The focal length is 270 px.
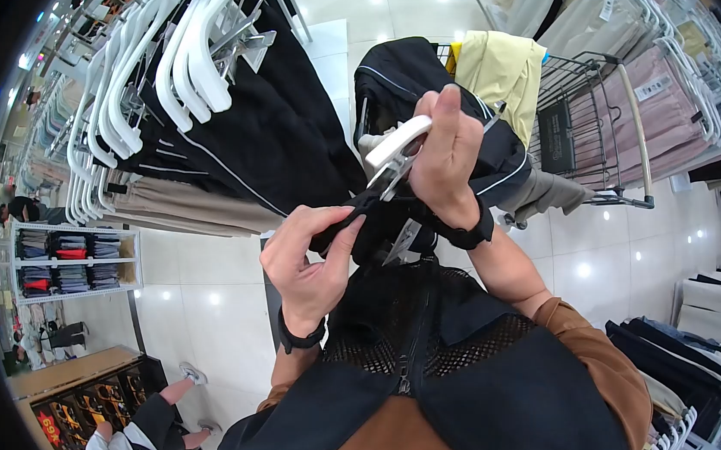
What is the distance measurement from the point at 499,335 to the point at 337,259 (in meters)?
0.178

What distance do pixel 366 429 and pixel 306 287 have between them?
0.413 feet

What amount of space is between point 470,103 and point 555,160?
13.83 inches

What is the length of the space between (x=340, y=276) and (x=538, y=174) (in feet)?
1.879

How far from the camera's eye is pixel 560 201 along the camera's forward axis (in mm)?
564

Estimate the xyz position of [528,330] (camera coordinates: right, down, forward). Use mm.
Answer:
(167, 106, 212)

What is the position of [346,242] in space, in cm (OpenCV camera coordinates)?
(-1.2, 1.4, 22.5)

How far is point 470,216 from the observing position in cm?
23.9

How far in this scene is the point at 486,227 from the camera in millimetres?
244

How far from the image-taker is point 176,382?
1.555m

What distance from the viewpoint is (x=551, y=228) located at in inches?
50.86

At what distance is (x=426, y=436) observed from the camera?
5.48 inches

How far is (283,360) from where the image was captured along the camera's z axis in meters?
0.311

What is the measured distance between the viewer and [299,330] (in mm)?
255

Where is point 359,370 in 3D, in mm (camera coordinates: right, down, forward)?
(-3, 143, 232)

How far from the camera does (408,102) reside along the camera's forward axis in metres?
0.687

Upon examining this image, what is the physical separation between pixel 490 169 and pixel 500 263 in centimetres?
35.7
